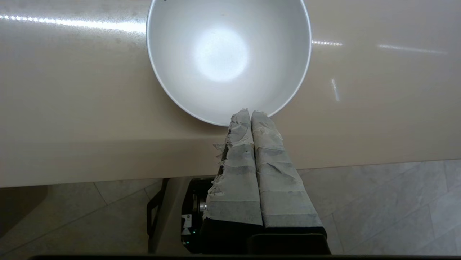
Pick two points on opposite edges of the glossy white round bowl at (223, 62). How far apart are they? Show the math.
Physical size ≈ 10.8 cm
Opposite edges: (151, 62), (308, 62)
Size in the image = 308 - 151 = 157 px
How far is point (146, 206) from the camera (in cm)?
114.4
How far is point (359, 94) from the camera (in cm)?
27.0
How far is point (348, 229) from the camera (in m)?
1.387
